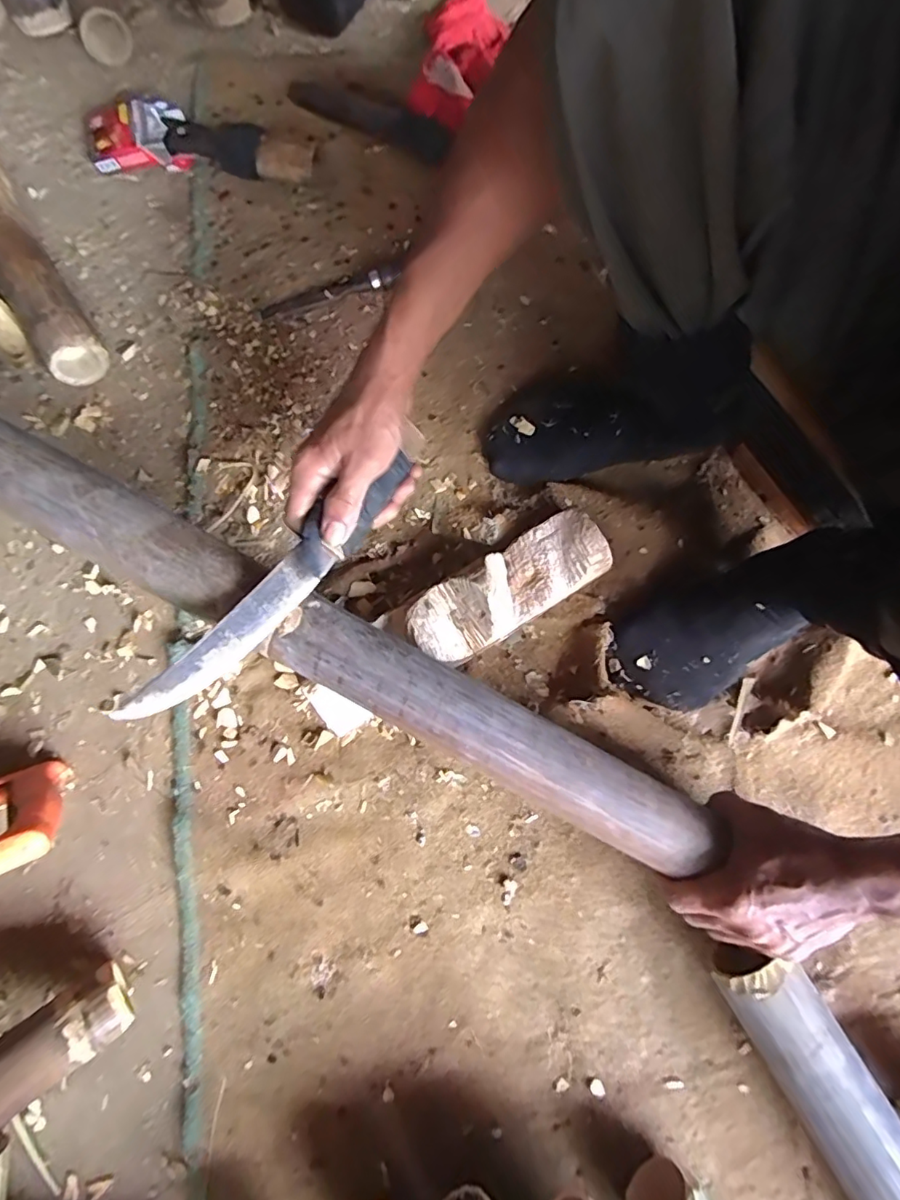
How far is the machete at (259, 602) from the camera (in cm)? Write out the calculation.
Edges: (405, 453), (144, 718)
Actual size ≈ 28.2 cm
Apparent size = √((405 - 144)² + (718 - 453)²) = 372 px
Focal length ≈ 540 px
Distance = focal length · actual size / apparent size = 540 · 28.2 / 372 = 40.9 cm
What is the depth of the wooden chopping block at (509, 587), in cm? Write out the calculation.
Edges: (414, 644), (602, 533)
Actual size ≈ 20.7 cm
Apparent size = √((602 - 414)² + (644 - 533)²) = 218 px
Distance = focal length · actual size / apparent size = 540 · 20.7 / 218 = 51.3 cm
